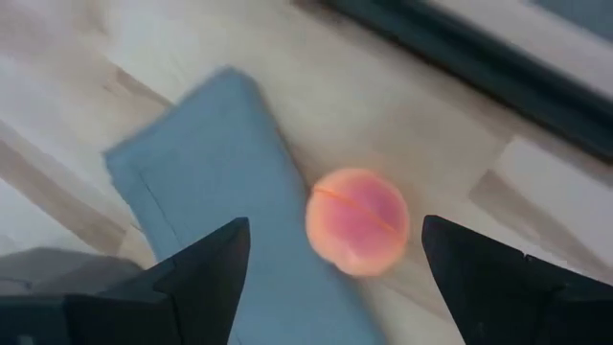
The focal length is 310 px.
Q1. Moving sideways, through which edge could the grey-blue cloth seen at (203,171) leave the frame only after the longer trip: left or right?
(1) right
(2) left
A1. 1

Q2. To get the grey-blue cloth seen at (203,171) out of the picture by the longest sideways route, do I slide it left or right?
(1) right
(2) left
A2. 1

